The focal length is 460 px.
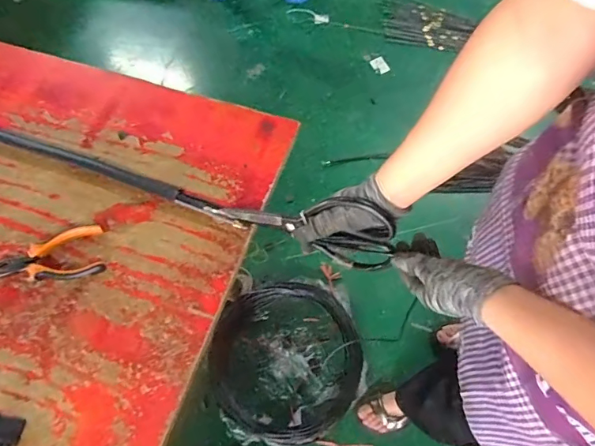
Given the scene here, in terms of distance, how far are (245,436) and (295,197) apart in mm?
709

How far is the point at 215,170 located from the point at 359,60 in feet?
3.893

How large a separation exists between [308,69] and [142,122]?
3.552ft

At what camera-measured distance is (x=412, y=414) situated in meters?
1.100

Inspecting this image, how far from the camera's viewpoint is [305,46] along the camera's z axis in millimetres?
1681

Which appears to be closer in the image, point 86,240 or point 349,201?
point 349,201

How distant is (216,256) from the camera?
576 mm

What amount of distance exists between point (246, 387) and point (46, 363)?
779 millimetres

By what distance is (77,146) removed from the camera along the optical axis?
2.189 feet

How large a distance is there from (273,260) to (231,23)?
959 millimetres

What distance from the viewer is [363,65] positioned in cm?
163.2

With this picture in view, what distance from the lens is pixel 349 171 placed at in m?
1.482

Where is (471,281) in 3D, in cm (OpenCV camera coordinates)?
(16.1, 5.4, 41.2)

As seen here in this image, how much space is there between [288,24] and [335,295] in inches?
41.21

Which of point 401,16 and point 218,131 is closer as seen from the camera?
point 218,131

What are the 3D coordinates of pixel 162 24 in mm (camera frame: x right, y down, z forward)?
(-507, -753, 1779)

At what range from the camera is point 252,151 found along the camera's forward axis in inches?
24.85

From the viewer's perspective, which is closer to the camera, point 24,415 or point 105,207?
point 24,415

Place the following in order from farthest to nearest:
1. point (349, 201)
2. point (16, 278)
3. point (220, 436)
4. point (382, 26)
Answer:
point (382, 26) → point (220, 436) → point (16, 278) → point (349, 201)

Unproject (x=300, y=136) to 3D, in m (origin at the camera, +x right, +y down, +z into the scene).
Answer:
(0.012, -0.279, 1.485)

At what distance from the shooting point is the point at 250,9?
176.8 centimetres

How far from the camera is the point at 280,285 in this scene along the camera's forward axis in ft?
4.197

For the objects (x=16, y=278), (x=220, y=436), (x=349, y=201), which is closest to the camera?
(x=349, y=201)
